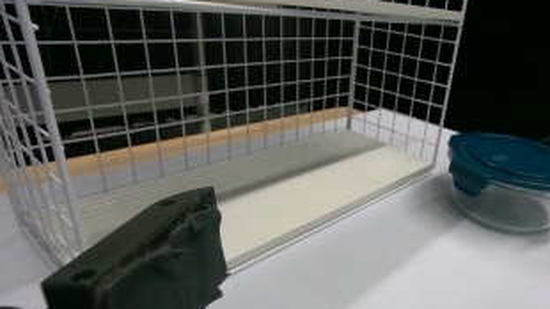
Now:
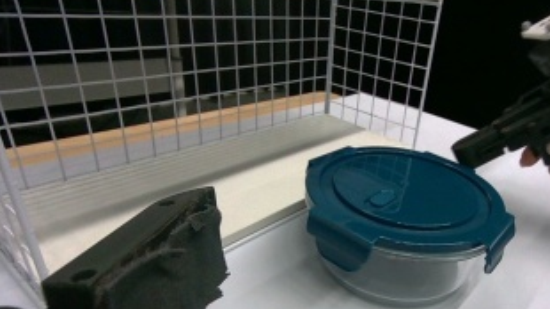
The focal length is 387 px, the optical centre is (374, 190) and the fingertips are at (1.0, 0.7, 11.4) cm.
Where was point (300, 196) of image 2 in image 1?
[325, 208]
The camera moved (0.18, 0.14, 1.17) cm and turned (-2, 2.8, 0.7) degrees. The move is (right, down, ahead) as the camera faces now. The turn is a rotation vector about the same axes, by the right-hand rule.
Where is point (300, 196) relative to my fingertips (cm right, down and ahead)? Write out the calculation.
Same point in image 1: (325, 208)
Lens distortion: small
Corrected for the turn = (325, 208) rotated by (2, -2.8, -0.7) degrees = (306, 195)
Shift in x = 306 - 300 = 6 px, too small to triangulate
Depth ≈ 36.1 cm
Right of the camera = (x - centre x) · depth / focal length = (300 - 374) · 36.1 / 387 = -6.9 cm
Down from the camera = (y - centre y) · depth / focal length = (196 - 190) · 36.1 / 387 = 0.6 cm
Offset = (right, down, depth) - fingertips = (-6.9, 0.6, 36.1) - (1.0, 0.7, 11.4) = (-7.9, -0.1, 24.7) cm
Between the fingers? no
